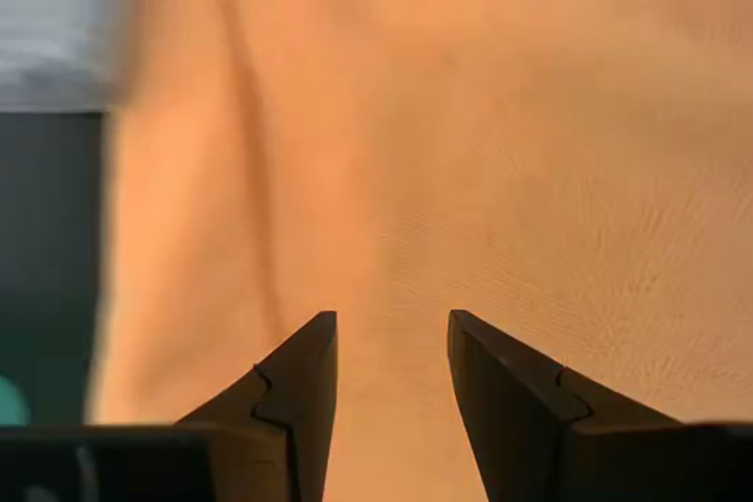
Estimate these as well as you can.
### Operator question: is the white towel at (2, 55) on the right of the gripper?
No

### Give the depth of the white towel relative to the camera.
About 160 mm

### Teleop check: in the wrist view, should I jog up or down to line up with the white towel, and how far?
68 mm up

